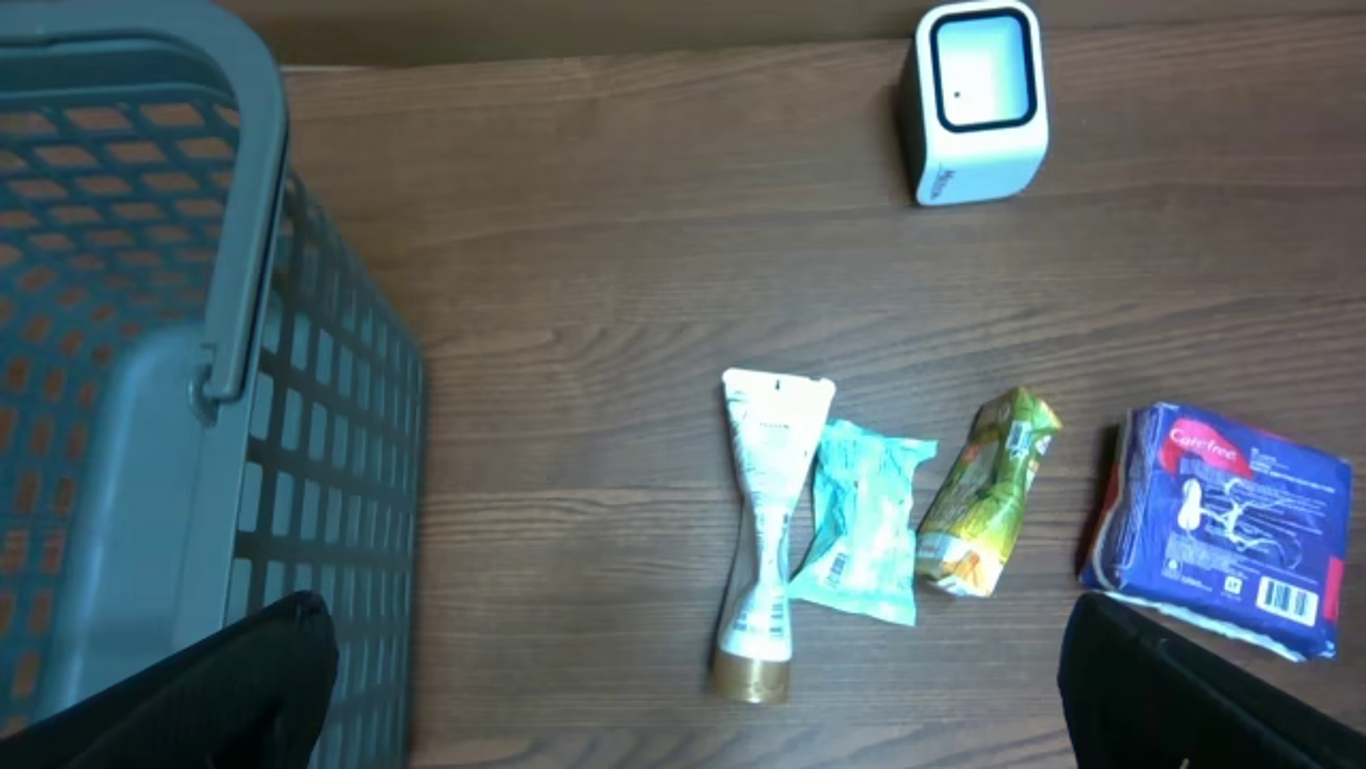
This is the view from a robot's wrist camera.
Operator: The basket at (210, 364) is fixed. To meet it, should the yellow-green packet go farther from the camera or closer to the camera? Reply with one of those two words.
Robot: closer
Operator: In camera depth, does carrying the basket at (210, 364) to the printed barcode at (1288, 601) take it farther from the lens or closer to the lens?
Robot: farther
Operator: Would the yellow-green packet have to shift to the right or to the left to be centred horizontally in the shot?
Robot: left
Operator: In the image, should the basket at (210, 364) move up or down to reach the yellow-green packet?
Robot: down
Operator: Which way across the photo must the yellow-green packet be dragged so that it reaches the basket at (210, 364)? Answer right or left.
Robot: left
